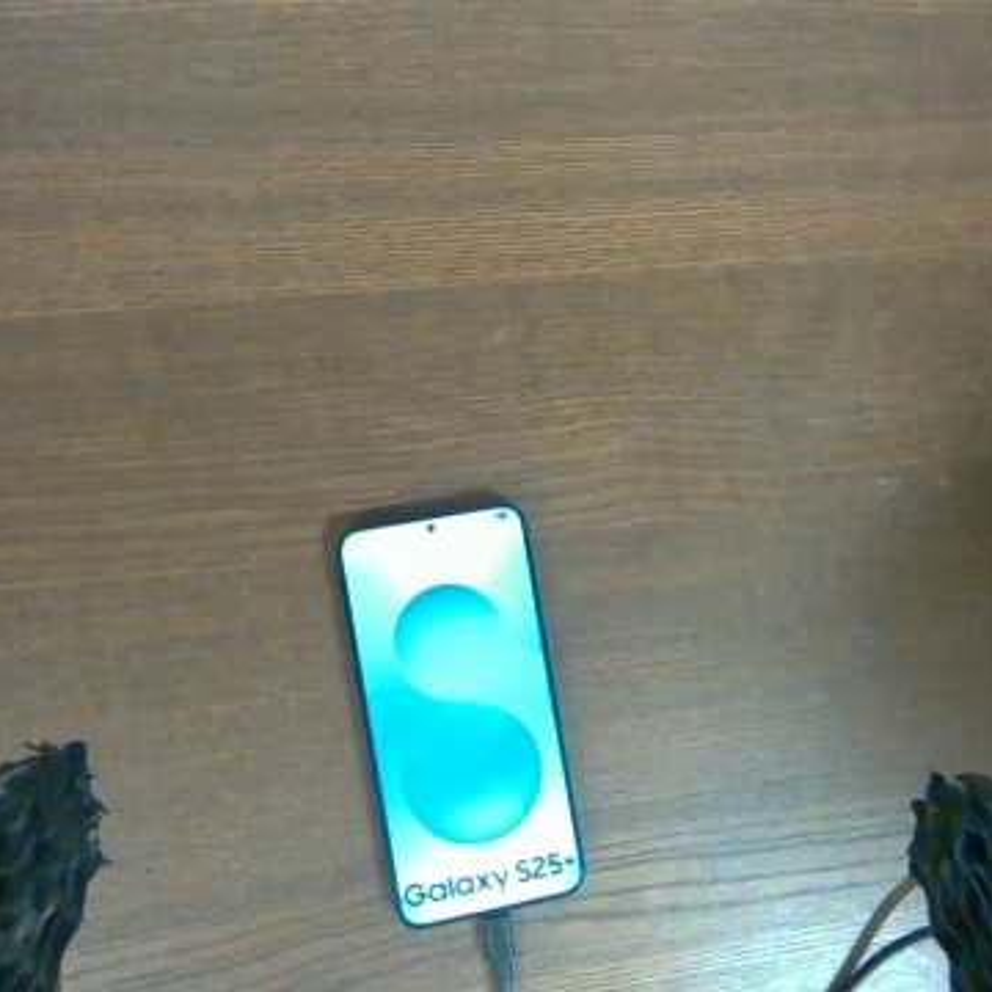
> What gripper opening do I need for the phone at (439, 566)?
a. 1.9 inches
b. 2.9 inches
b
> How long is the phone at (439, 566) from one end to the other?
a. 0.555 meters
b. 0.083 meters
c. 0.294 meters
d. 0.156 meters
d
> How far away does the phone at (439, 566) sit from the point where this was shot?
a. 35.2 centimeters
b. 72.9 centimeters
a
